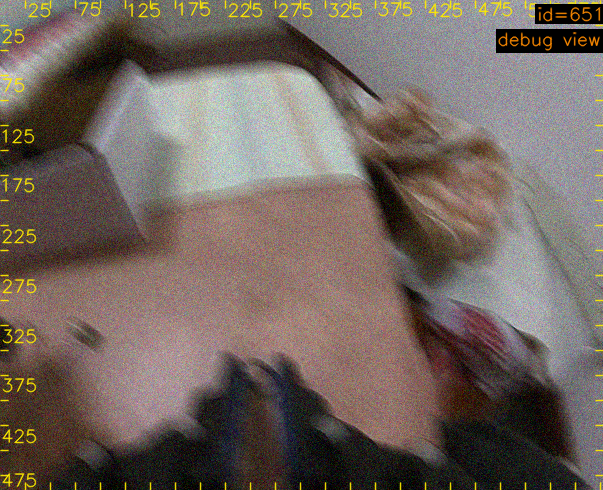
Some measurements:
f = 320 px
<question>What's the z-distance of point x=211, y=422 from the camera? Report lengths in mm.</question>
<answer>~71 millimeters</answer>
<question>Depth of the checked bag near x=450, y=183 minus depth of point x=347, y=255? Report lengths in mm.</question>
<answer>~413 millimeters</answer>
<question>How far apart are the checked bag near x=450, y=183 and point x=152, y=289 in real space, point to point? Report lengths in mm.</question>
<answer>~601 millimeters</answer>
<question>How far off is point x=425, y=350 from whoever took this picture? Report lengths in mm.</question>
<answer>~574 millimeters</answer>
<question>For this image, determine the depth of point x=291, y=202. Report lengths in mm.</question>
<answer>~198 millimeters</answer>
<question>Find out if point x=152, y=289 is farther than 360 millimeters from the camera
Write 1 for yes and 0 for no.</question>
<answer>0</answer>
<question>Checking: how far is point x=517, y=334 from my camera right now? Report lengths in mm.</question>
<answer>~422 millimeters</answer>
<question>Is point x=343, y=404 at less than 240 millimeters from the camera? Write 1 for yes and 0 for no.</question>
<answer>1</answer>
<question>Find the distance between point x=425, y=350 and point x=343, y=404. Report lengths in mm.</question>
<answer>~520 millimeters</answer>
